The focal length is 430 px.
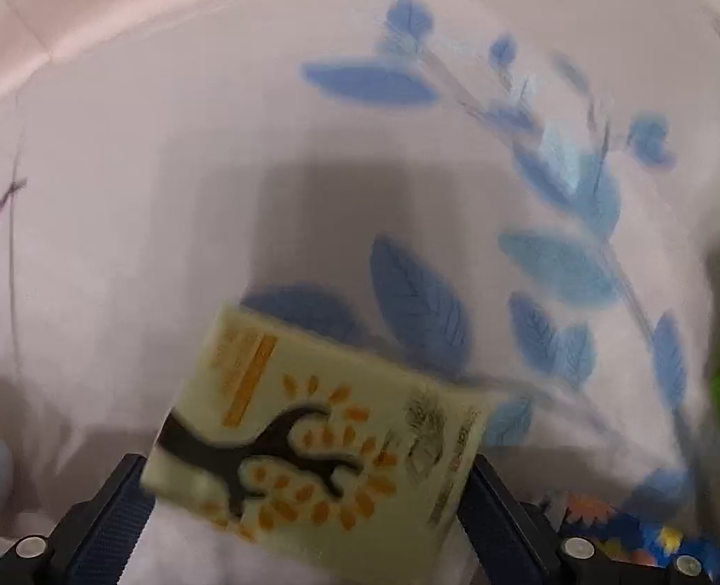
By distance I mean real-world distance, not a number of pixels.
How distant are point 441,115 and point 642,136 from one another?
0.096 m

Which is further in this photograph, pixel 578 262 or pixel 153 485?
pixel 578 262

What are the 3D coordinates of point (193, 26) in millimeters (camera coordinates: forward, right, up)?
(195, -85, 151)

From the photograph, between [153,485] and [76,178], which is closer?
[153,485]

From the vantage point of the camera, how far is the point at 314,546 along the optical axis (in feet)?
0.262

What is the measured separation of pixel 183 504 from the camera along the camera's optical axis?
83 millimetres

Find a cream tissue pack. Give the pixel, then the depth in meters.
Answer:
(321,452), 0.088 meters

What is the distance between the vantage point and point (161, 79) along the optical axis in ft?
0.574

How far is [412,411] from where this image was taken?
0.092 meters

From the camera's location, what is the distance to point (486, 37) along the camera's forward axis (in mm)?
179

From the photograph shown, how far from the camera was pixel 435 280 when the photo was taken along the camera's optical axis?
0.429 ft

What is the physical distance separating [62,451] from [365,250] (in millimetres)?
117

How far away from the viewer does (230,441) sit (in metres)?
0.089

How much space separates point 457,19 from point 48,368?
0.238 m

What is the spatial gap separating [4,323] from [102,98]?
0.396ft

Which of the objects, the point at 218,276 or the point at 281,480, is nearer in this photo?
the point at 281,480

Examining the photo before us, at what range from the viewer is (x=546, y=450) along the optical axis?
11.1 cm

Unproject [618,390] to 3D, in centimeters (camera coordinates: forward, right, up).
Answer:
(11.7, 8.3, -2.8)
